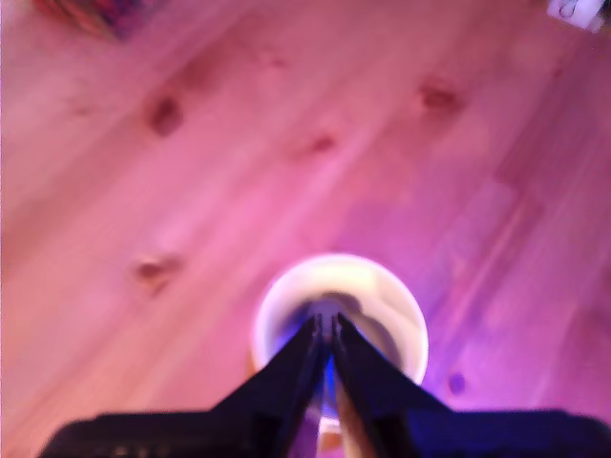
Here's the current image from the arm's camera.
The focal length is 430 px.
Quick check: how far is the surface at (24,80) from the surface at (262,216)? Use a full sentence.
Measured in 3D, the distance from the surface at (24,80) to the surface at (262,216) is 25.1 cm.
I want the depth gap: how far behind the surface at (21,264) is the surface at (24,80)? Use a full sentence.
The additional distance from the camera to the surface at (24,80), beyond the surface at (21,264), is 7.1 cm.
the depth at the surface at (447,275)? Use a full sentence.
The image puts the surface at (447,275) at a depth of 29.4 cm.
